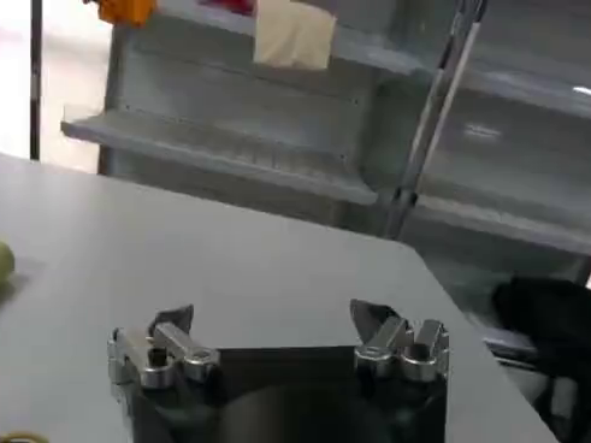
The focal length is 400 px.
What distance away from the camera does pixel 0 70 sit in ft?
5.15

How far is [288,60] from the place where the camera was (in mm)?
1024

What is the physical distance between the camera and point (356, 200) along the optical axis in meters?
1.17

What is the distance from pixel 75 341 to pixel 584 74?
1700mm

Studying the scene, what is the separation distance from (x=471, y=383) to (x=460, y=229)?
4.224 ft

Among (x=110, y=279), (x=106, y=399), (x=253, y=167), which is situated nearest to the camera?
(x=106, y=399)

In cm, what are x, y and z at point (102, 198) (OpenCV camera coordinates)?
(-25.1, -3.0, 50.0)

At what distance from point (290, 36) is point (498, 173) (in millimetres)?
954

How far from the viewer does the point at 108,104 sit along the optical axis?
1.39 meters

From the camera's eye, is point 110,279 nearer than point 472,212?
Yes

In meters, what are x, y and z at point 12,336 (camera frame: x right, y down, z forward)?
(-0.190, 0.077, 0.250)

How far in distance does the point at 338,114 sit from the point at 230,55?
42.7 cm

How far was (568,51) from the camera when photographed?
1.38m

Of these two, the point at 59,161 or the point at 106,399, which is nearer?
the point at 106,399

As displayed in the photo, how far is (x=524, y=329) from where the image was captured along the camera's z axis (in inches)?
51.90

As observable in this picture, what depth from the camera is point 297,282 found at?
1.393 ft

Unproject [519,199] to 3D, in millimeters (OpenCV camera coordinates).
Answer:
(837, -83, 1558)

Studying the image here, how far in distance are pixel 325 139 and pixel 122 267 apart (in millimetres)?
1185

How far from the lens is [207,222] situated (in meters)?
0.52

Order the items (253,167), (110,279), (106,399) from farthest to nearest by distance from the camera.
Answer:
1. (253,167)
2. (110,279)
3. (106,399)

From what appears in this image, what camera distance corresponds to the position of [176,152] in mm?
1084

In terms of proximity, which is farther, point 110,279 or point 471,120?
point 471,120

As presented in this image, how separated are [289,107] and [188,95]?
362 mm
